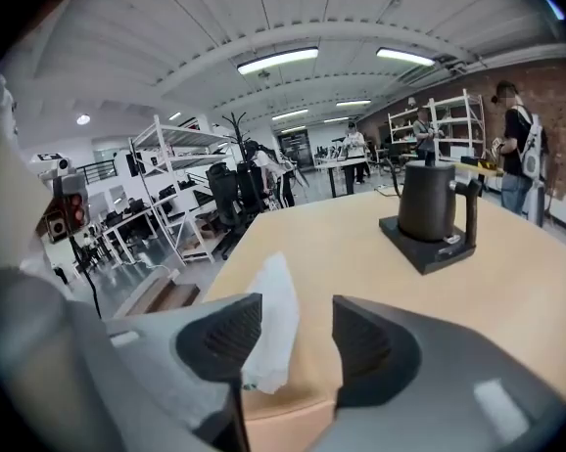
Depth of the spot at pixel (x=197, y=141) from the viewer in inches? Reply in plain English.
The spot at pixel (x=197, y=141) sits 92.3 in from the camera.
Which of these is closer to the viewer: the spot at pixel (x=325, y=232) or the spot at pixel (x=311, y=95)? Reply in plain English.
Comparing the spot at pixel (x=325, y=232) with the spot at pixel (x=311, y=95), the nearer to the camera is the spot at pixel (x=325, y=232).
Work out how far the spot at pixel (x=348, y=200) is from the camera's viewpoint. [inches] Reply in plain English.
From where the picture was taken, the spot at pixel (x=348, y=200) is about 24.4 in away.
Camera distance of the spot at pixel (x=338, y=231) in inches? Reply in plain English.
The spot at pixel (x=338, y=231) appears at a camera distance of 16.2 in.
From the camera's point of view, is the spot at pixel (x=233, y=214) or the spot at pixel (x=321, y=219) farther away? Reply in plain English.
Between the spot at pixel (x=233, y=214) and the spot at pixel (x=321, y=219), the one that lies farther from the camera is the spot at pixel (x=233, y=214).
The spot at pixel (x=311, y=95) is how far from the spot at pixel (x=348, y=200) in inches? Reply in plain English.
The actual distance between the spot at pixel (x=348, y=200) and the spot at pixel (x=311, y=95) is close to 185.2 in.
